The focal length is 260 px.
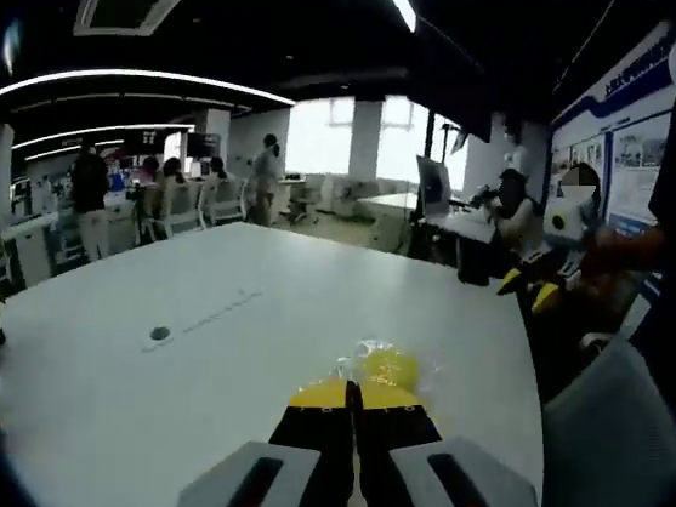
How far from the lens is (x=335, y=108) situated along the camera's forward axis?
4.963m

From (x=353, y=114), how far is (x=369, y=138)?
2.202 feet

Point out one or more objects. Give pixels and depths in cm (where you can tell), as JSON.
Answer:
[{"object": "round block", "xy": [385, 366], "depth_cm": 29.5}, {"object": "thin cable", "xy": [221, 312]}]

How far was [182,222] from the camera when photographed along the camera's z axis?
218.1cm

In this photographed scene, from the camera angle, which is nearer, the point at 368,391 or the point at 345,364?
the point at 368,391

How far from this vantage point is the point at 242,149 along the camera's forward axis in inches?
243.57

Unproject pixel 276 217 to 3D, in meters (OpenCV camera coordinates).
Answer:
(-1.142, -0.659, 4.620)

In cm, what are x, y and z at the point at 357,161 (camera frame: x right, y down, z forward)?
(37.9, -187.1, 501.6)

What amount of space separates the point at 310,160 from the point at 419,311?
5487 mm

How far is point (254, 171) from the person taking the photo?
3.415 meters

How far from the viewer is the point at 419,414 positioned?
0.225 ft

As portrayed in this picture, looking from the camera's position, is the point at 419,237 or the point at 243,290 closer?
the point at 243,290

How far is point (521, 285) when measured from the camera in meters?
0.302

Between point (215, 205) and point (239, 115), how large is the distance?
472.5cm

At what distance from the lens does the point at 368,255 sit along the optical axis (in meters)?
0.830

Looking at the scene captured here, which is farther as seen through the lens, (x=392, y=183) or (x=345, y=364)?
(x=392, y=183)

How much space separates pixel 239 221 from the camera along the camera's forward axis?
10.370 feet

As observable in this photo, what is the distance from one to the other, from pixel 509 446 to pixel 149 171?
12.126 feet
